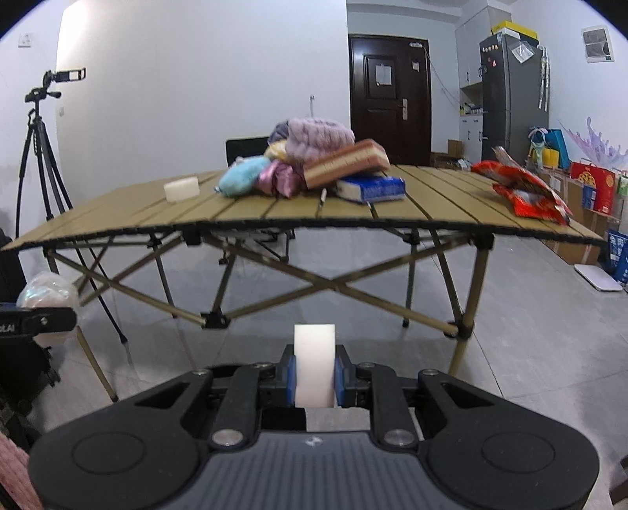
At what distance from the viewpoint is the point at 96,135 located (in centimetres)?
173.1

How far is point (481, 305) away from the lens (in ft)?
3.221

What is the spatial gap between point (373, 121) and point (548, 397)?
3.959m

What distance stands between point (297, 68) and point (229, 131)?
2.090 ft

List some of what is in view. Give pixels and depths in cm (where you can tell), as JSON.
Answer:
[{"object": "blue tissue pack", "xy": [373, 188], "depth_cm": 32.5}, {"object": "white foam block", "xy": [315, 363], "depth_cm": 12.1}, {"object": "red snack bag", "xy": [522, 188]}]

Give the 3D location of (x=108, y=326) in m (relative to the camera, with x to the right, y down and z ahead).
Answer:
(-0.817, 0.167, 0.933)

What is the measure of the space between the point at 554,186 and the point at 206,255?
7.231 feet

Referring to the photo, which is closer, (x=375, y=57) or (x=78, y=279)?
(x=78, y=279)

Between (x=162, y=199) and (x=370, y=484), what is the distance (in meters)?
0.558

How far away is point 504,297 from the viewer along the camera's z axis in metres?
1.020

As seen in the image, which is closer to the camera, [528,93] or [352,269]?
[352,269]

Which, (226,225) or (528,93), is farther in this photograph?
(528,93)

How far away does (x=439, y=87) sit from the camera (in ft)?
10.403

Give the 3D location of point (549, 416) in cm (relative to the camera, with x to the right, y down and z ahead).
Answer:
(61.4, 34.5, 51.9)

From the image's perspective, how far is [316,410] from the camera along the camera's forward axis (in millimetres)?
642

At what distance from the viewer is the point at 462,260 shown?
4.333ft

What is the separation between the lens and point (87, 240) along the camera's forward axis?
33.1 centimetres

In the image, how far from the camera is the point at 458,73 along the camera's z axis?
9.822ft
